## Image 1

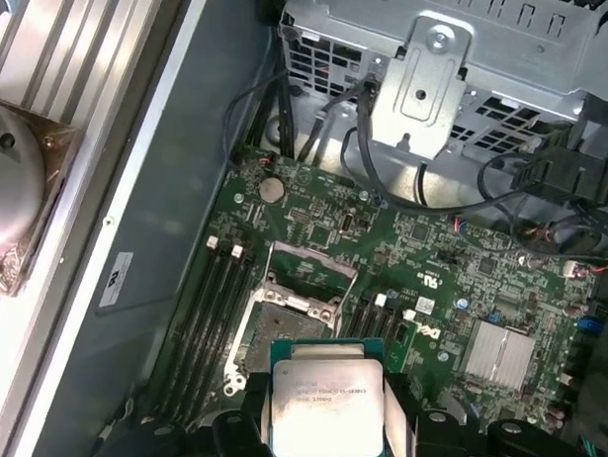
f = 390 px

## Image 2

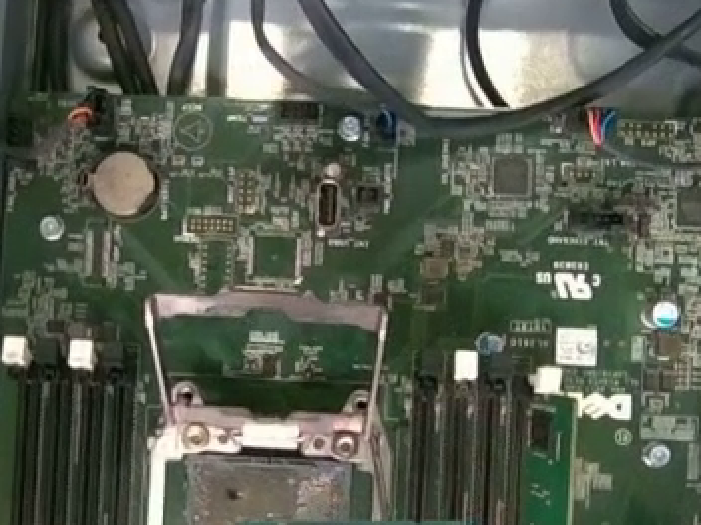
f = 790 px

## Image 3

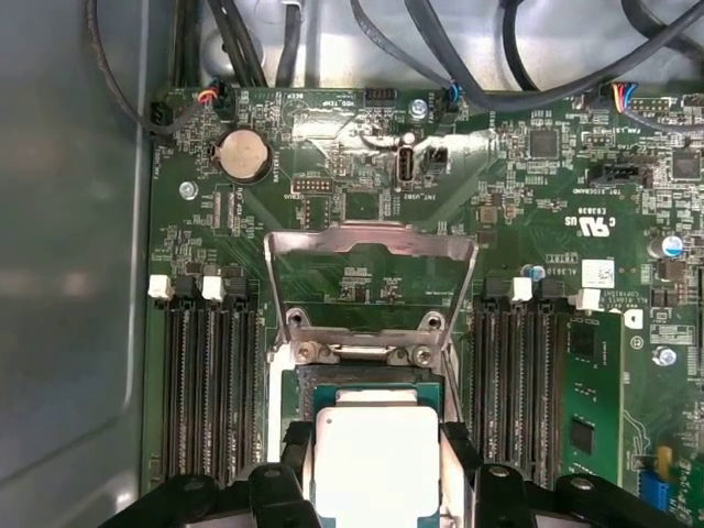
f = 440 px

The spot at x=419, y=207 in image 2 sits 0.255 metres from the camera.
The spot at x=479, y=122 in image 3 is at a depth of 0.179 metres.
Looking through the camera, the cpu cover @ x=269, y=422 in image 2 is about 0.241 metres away.
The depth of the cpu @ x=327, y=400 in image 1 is 0.150 metres.
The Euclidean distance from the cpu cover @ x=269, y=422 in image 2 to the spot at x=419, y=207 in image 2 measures 0.082 metres.
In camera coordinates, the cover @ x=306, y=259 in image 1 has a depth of 0.313 metres.
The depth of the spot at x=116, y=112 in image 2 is 0.254 metres.
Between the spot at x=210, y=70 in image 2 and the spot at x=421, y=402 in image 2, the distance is 0.132 metres.
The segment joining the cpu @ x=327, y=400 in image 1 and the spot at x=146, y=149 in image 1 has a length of 0.129 metres.
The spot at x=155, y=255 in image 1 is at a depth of 0.247 metres.
